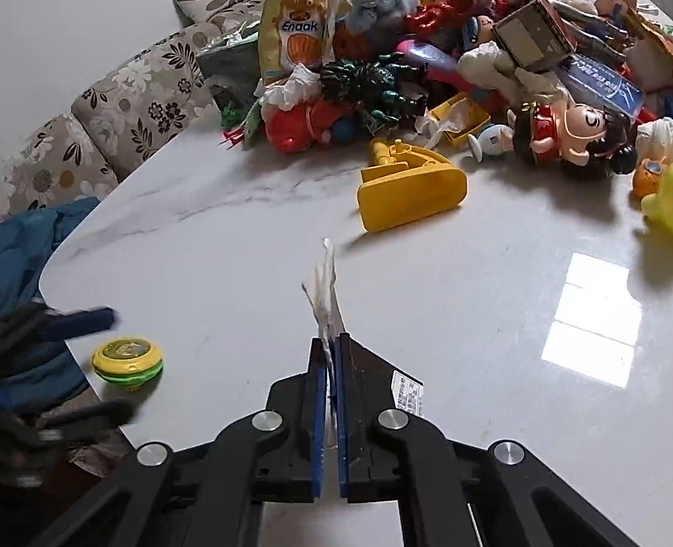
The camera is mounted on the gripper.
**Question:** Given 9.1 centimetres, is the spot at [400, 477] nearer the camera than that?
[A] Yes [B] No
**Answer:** [A]

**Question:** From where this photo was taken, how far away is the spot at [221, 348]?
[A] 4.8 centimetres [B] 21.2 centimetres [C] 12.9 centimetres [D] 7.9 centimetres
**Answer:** [B]

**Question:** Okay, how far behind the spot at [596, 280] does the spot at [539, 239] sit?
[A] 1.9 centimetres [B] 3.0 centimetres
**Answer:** [B]

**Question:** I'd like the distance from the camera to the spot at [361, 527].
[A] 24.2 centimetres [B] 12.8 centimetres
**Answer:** [B]

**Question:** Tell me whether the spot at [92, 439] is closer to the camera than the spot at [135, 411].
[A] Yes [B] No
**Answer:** [A]

